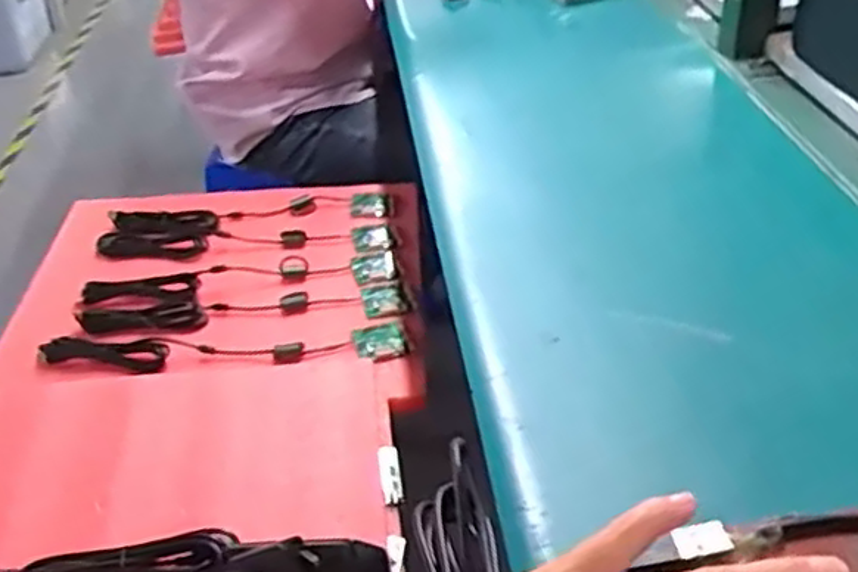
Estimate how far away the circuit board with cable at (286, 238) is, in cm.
115.0
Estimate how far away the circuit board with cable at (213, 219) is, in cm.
120.0
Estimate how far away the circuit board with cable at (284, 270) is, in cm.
108.1
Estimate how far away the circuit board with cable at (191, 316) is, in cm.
102.3
